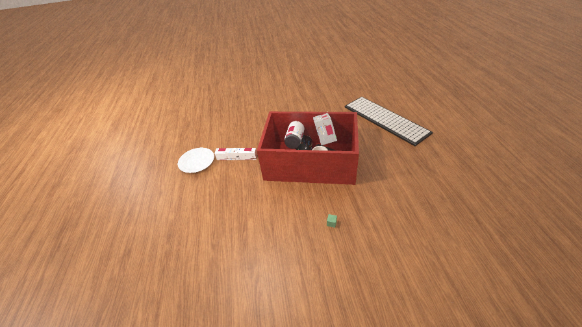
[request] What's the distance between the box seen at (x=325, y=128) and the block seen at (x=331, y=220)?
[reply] 1.1 ft.
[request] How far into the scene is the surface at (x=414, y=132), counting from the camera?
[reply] 4.4 ft.
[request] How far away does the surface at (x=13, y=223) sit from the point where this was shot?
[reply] 3.8 ft.
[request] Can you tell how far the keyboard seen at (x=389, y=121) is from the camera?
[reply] 4.6 ft.
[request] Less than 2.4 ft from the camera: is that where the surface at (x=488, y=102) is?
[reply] Nope.
